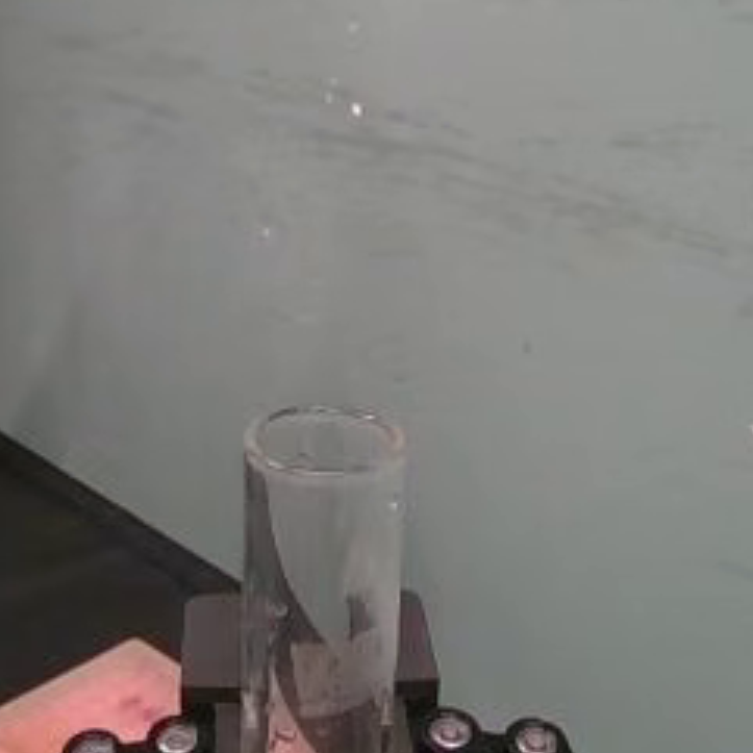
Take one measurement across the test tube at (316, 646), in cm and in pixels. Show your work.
Real size ~ 1.8 cm
Endpoints: (243, 644), (396, 650)
Size in pixels = sqrt((396 - 243)**2 + (650 - 644)**2) = 153 px
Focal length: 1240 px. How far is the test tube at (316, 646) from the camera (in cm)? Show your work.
Depth = focal length * real size / size in pixels = 1240 * 1.8 / 153 = 14.6 cm
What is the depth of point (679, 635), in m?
0.760
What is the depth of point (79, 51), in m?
1.141
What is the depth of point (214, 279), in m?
1.043
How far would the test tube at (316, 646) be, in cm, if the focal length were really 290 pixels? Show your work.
Depth = focal length * real size / size in pixels = 290 * 1.8 / 153 = 3.4 cm
